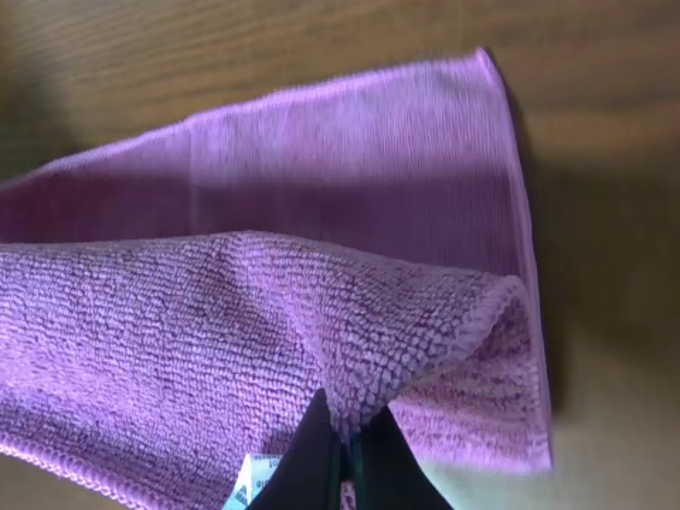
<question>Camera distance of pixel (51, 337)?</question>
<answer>16.4 cm.</answer>
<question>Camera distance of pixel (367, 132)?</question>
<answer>18.1 cm.</answer>
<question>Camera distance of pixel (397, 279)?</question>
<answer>11.2 cm.</answer>
